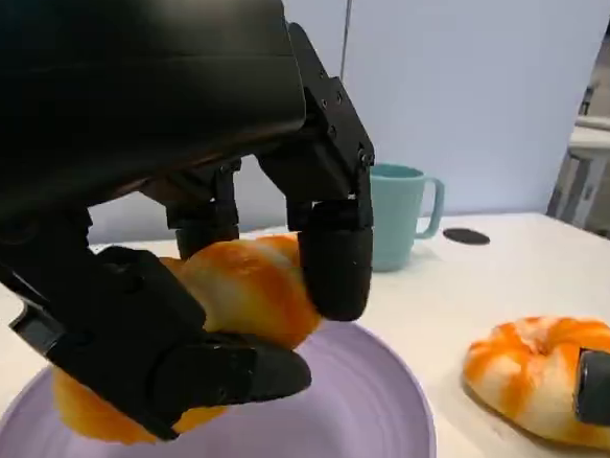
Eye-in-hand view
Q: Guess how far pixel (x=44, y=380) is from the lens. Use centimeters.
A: Estimated at 20.8 centimeters.
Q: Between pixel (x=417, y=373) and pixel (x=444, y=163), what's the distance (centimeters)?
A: Straight line: 35.1 centimeters.
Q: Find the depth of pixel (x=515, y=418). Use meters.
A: Depth: 0.221 meters.
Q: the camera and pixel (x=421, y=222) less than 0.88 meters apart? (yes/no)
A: Yes.
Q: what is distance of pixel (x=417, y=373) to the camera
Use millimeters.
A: Approximately 261 millimeters.
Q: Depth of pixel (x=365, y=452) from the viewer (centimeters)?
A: About 19.8 centimeters.
